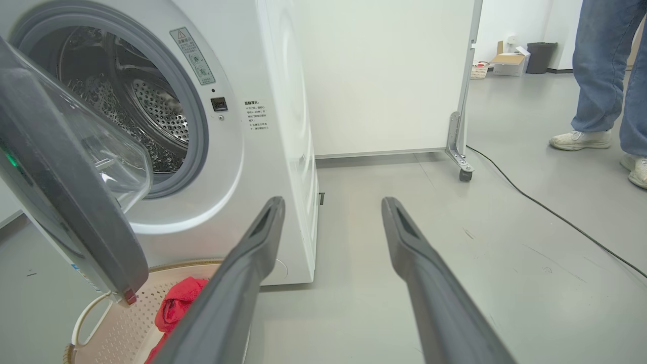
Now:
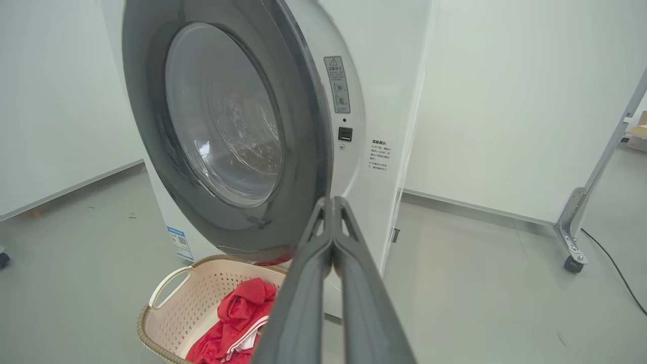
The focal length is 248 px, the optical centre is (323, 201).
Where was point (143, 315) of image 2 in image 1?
[68, 355]
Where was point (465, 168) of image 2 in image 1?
[363, 120]
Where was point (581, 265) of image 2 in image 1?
[470, 173]
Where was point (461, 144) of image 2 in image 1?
[353, 100]
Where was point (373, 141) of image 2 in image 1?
[245, 103]
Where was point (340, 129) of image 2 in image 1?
[213, 100]
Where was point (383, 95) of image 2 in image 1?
[237, 56]
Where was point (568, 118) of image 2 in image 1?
[430, 54]
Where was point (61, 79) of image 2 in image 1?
out of view
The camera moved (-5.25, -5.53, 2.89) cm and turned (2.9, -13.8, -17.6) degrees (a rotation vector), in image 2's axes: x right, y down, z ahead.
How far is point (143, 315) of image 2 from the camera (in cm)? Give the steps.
Same point in image 1: (68, 355)
Lens distortion: too large to triangulate
Depth ≈ 43.5 cm
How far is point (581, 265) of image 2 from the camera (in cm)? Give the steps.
Same point in image 1: (470, 173)
Lens distortion: too large to triangulate
Depth ≈ 74.8 cm
